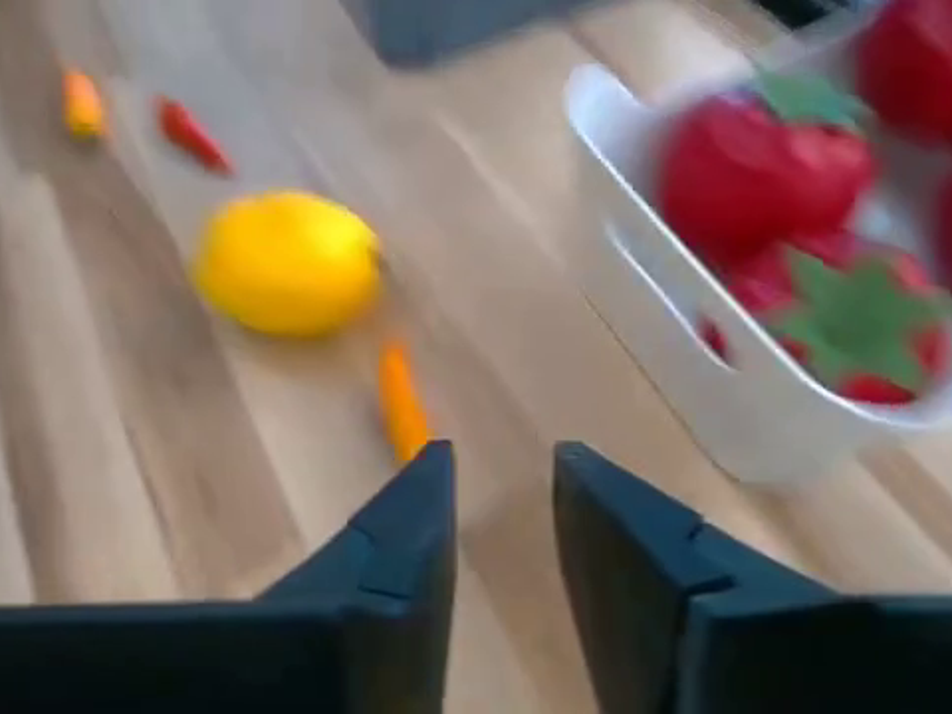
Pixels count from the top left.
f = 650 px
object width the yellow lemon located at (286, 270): 6.4 cm
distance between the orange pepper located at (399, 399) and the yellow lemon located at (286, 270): 6.0 cm
